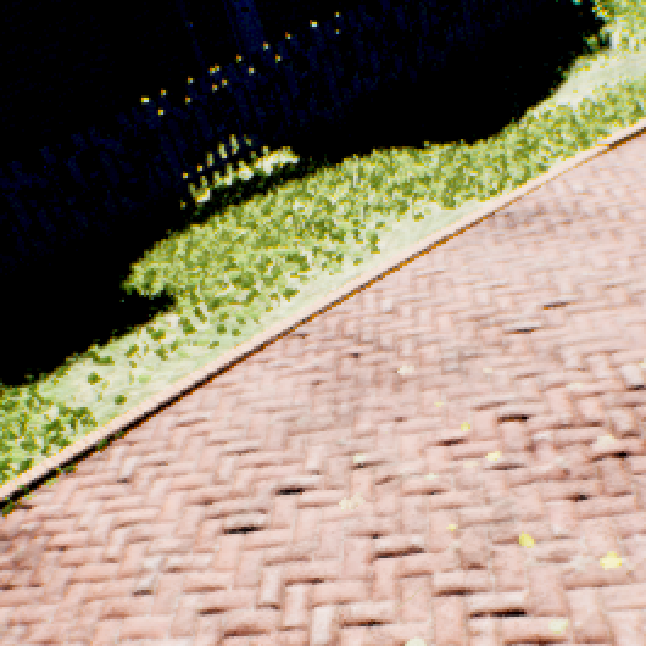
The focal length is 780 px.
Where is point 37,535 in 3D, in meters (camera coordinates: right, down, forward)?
(-2.01, 1.52, 5.41)

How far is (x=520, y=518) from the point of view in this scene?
4.14m

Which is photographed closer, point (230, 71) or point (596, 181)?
point (596, 181)

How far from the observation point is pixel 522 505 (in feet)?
13.9

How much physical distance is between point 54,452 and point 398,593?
3.63 metres

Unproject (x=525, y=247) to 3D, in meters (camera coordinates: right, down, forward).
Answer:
(1.86, -0.62, 7.34)

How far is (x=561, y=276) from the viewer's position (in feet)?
21.7

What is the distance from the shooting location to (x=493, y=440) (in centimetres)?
485

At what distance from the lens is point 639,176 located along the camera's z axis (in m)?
8.13

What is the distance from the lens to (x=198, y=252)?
9.26m

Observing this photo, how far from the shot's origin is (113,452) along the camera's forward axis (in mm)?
6128

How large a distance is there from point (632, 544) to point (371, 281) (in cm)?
420

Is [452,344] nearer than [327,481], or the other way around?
[327,481]

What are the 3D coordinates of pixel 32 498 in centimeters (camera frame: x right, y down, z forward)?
(-219, 136, 586)

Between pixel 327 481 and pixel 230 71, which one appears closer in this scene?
pixel 327 481

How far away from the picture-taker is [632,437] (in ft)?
14.7

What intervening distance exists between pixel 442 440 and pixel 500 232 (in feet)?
11.0

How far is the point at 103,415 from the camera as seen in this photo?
678cm

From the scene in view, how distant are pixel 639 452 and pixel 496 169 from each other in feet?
18.8

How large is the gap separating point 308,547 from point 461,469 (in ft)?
3.47

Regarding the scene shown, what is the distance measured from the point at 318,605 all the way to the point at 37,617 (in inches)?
72.7

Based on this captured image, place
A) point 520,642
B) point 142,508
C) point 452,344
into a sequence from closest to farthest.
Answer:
point 520,642 → point 142,508 → point 452,344

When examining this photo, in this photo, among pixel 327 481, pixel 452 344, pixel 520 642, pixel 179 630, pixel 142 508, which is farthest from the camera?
pixel 452 344
